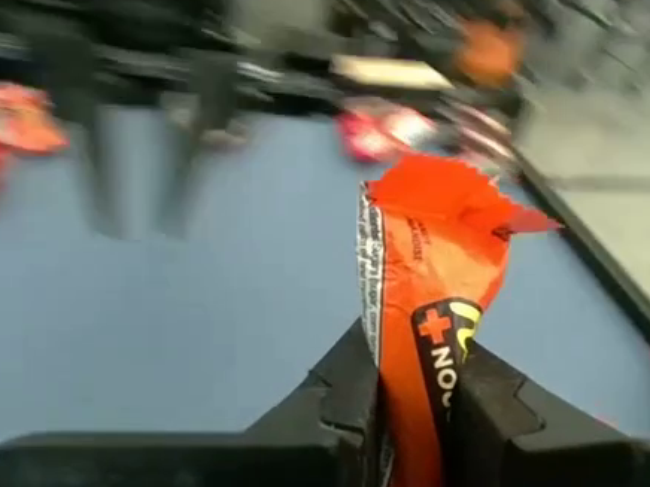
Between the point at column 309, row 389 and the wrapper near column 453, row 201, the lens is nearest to the point at column 309, row 389.
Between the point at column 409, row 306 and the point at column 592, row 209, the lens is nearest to the point at column 409, row 306.
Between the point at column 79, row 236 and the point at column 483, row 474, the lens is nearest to the point at column 483, row 474.
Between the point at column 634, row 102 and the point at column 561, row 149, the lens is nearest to the point at column 561, row 149.
